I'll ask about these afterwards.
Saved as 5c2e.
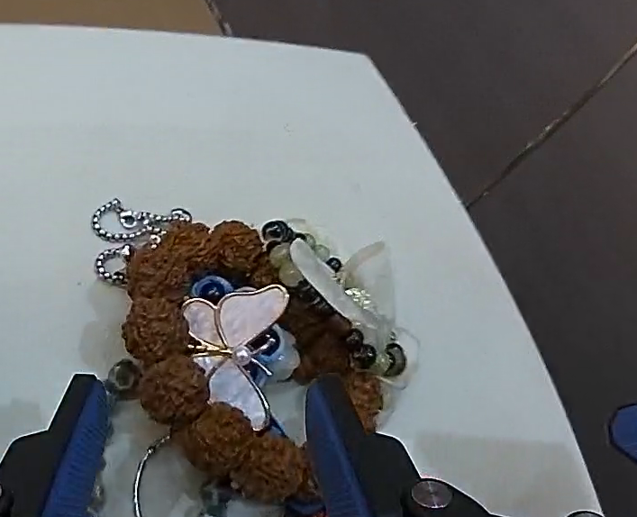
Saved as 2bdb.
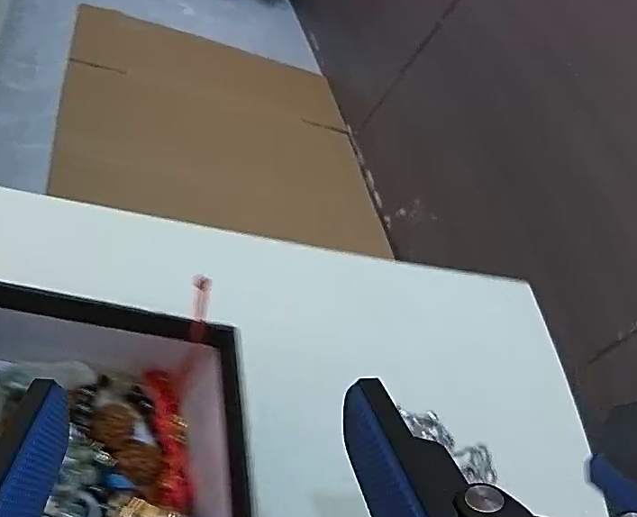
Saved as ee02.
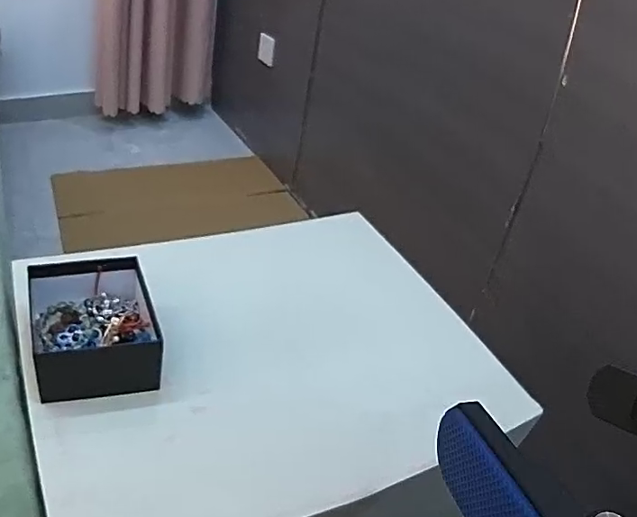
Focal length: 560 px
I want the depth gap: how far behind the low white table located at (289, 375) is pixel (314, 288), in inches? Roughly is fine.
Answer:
approximately 4 inches
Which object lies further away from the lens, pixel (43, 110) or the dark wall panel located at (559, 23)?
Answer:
pixel (43, 110)
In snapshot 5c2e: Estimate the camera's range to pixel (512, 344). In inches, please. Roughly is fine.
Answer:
approximately 10 inches
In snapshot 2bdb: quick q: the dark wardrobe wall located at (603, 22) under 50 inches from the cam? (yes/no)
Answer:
yes
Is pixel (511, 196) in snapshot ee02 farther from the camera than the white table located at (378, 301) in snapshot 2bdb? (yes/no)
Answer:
yes
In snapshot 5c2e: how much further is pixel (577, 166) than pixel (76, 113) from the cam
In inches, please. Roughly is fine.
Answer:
approximately 15 inches
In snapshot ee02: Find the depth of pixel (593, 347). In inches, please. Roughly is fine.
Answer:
approximately 32 inches
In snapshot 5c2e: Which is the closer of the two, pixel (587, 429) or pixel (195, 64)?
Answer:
pixel (195, 64)
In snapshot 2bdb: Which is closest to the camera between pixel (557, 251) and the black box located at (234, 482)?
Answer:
the black box located at (234, 482)
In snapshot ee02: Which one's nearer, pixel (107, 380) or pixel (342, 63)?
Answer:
pixel (107, 380)
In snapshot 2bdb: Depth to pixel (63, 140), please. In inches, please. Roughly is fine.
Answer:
approximately 33 inches
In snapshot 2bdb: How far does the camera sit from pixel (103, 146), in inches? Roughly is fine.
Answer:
approximately 35 inches
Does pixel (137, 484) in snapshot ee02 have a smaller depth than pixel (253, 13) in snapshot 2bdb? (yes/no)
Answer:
yes
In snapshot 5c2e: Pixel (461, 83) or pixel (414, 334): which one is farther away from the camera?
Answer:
pixel (461, 83)
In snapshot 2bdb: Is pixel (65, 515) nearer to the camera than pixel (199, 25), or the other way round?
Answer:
pixel (65, 515)
